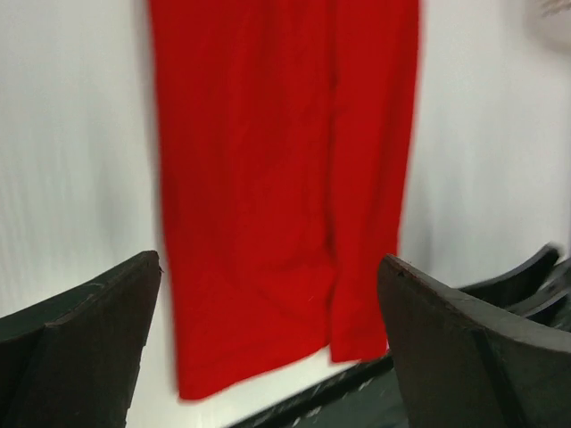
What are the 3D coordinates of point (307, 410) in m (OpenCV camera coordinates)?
(0.018, 0.168, 0.328)

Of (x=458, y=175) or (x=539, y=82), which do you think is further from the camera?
(x=539, y=82)

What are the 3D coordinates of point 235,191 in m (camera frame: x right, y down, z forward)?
(-0.034, -0.015, 0.259)

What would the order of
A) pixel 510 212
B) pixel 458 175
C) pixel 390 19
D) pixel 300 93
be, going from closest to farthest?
1. pixel 300 93
2. pixel 390 19
3. pixel 458 175
4. pixel 510 212

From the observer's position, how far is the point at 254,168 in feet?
0.872

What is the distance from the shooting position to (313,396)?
331 mm

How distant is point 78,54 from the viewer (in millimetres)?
196

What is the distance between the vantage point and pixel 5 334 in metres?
0.068

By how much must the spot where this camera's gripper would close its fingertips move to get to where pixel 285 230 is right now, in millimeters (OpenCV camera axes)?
(8, -7, 139)

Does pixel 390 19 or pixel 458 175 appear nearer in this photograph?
pixel 390 19

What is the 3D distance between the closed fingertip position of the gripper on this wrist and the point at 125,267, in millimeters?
51

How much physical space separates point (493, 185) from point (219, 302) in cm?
36.6

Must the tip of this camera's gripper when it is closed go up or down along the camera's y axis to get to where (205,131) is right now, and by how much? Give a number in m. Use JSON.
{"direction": "up", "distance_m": 0.071}

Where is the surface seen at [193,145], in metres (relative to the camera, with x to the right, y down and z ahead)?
(-0.057, -0.042, 0.236)

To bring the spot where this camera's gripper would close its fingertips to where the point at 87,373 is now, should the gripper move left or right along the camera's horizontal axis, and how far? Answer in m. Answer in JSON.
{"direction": "left", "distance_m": 0.039}

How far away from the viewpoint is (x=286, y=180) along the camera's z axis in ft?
0.931

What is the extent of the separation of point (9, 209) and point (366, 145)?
25.7 cm

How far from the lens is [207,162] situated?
0.244 meters

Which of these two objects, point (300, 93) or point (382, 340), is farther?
point (382, 340)

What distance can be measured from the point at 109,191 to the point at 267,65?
13.3 centimetres

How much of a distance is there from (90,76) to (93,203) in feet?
0.226

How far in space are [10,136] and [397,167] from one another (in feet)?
0.966

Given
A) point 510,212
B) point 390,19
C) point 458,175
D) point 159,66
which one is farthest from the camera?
point 510,212

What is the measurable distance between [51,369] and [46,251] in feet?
0.486

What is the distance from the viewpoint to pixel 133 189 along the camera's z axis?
0.221 m

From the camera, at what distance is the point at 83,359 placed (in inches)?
3.43

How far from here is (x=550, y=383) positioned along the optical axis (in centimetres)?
5.9
